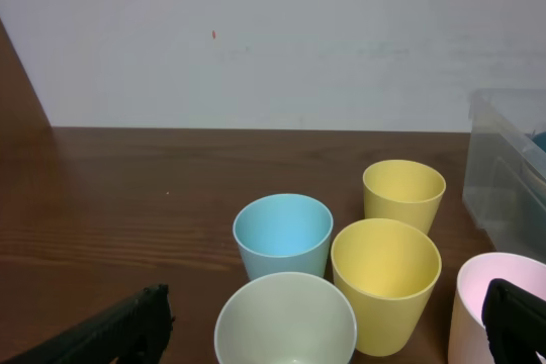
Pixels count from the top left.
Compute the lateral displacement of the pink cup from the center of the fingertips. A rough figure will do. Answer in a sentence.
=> To be in line with the pink cup, the fingertips should slide 14 centimeters to the right.
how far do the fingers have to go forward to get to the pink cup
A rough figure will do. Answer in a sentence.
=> Along where the gripper points, the separation between its tips and the pink cup is 10 centimeters.
